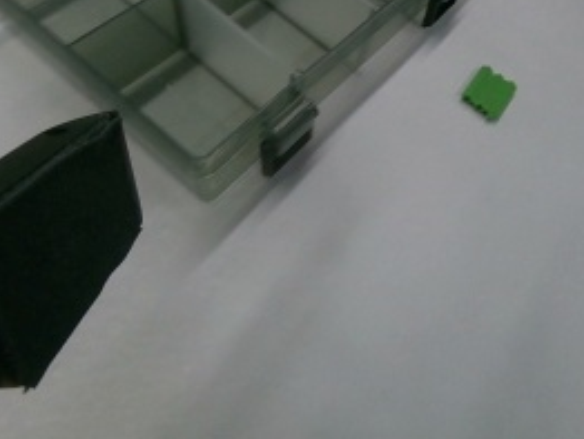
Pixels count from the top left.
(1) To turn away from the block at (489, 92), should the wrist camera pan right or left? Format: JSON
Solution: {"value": "left"}
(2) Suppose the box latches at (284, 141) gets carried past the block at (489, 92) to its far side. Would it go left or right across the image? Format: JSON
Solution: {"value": "right"}
